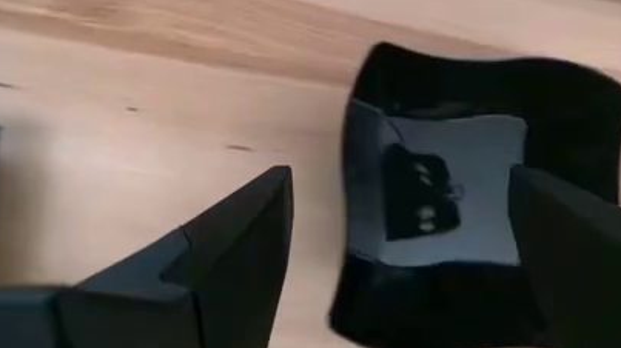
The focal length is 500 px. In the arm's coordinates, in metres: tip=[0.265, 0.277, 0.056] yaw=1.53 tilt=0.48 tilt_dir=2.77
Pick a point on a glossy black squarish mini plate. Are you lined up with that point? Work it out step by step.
Glossy black squarish mini plate: at (453, 120)
Where the gripper would land: (361, 180)
Gap right in the picture ≈ 0.030 m
Gap up in the picture ≈ 0.019 m
Picture right, in the arm's axes = (cos(yaw), sin(yaw)) = (cos(1.53), sin(1.53)) = (0.041, 0.999)
Picture up, in the arm's axes = (-sin(yaw), cos(yaw)) = (-0.999, 0.041)
Move = gap right · picture right + gap up · picture up = 0.030 · (0.041, 0.999) + 0.019 · (-0.999, 0.041) = (-0.018, 0.031) m
Target = tip + move = (0.265, 0.277) + (-0.018, 0.031) = (0.247, 0.308) m
Length of the move = √((-0.018)² + 0.031²) = 0.036 m
Lined up (within 0.02 m)? 0.036 ≥ 0.02, so no
